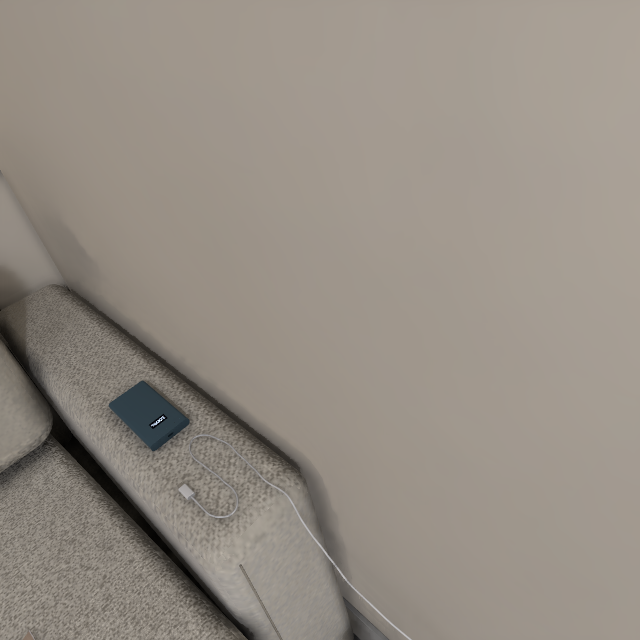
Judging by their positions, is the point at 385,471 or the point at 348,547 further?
the point at 348,547

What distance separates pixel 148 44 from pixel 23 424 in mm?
748

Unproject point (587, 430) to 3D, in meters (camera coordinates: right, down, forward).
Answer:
(0.159, 0.066, 0.309)

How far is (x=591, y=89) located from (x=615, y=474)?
0.734 feet

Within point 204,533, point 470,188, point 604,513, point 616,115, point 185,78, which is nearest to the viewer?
point 616,115

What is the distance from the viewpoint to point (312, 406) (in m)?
0.585

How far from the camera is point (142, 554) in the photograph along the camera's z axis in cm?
78.5

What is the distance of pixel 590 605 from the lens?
16.15 inches

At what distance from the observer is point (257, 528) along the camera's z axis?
63.6cm

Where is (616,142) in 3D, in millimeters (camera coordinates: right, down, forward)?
(120, -72, 210)

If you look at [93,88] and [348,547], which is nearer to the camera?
[93,88]

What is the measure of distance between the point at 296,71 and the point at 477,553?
448 mm

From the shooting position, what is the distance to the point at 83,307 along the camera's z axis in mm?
1071

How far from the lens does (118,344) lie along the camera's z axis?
3.106 feet

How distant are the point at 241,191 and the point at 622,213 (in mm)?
295

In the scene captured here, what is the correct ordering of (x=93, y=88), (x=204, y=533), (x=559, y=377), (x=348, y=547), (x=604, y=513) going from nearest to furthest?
(x=559, y=377)
(x=604, y=513)
(x=93, y=88)
(x=204, y=533)
(x=348, y=547)

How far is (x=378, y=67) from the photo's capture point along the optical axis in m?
0.271

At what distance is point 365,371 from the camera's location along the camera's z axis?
17.97 inches

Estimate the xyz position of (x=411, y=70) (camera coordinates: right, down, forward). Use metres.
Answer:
(0.045, -0.124, 0.258)

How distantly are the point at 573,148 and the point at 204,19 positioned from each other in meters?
0.257

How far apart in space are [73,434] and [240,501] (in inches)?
28.43

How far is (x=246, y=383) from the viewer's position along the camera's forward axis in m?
0.702

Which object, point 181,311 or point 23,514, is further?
point 23,514
